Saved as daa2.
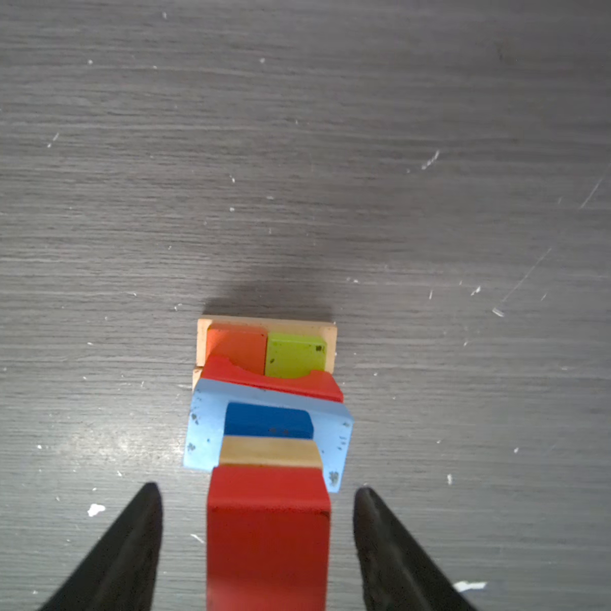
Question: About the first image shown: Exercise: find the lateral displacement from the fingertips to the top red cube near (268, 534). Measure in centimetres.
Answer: right 0.2 cm

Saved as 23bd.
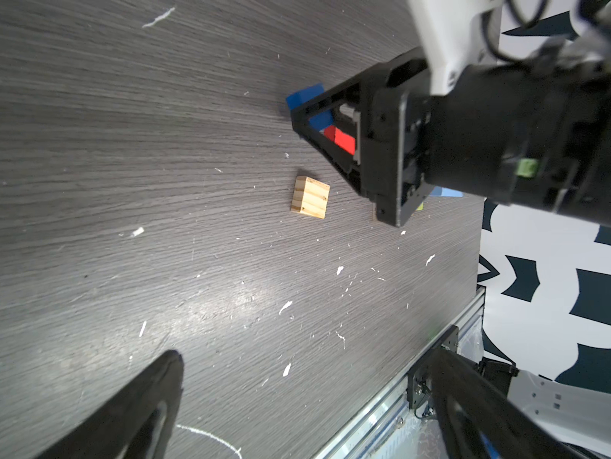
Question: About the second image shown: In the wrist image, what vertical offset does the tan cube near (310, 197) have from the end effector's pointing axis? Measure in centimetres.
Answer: up 0.5 cm

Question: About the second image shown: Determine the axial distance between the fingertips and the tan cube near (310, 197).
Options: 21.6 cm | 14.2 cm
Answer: 14.2 cm

